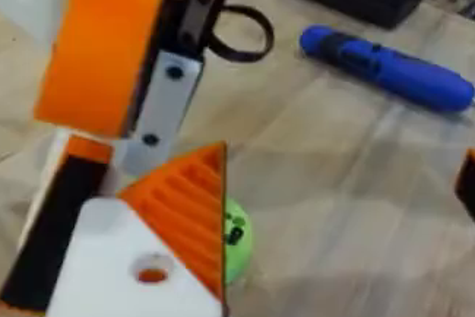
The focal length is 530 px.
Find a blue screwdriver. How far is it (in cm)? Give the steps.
Position in the image: (389, 69)
Opposite edges: (386, 91), (401, 52)
Span in pixels = √((401 - 386)² + (91 - 52)²) = 42 px
Physical span ≈ 4.7 cm
Depth = focal length · physical span / span in pixels = 530 · 4.7 / 42 = 59.3 cm
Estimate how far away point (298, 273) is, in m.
0.370
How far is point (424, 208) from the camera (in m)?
0.456
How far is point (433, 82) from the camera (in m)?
0.577
